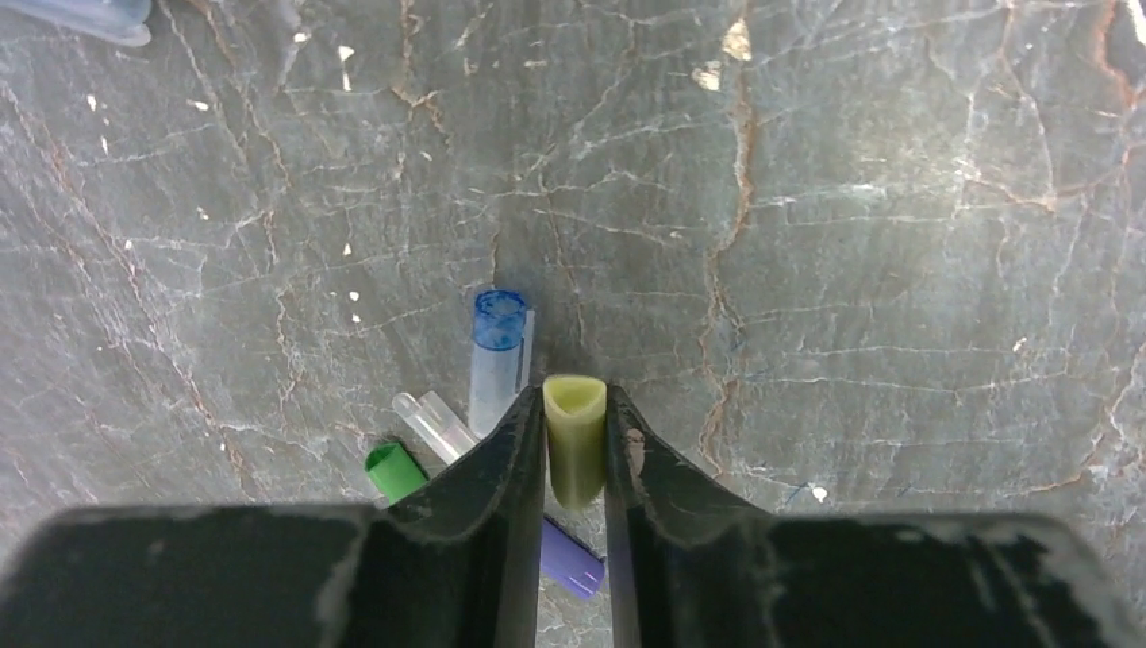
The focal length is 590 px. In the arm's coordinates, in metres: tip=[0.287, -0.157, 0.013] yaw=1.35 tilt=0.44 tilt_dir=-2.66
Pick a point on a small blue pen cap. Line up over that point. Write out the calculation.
Small blue pen cap: at (499, 304)
Spot straight below the gripper: (578, 389)
Offset right in the image: about -0.019 m
Offset up in the image: about 0.024 m
Image right, in the arm's axes = (cos(yaw), sin(yaw)) = (cos(1.35), sin(1.35)) = (0.219, 0.976)
Image up, in the arm's axes = (-sin(yaw), cos(yaw)) = (-0.976, 0.219)
Move = offset right * image right + offset up * image up = -0.019 * (0.219, 0.976) + 0.024 * (-0.976, 0.219) = (-0.028, -0.013) m
New position = tip + move = (0.287, -0.157) + (-0.028, -0.013) = (0.259, -0.170) m
Distance to move = sqrt((-0.028)^2 + (-0.013)^2) = 0.031 m
Lined up already (within 0.02 m)? 0.031 >= 0.02, so no
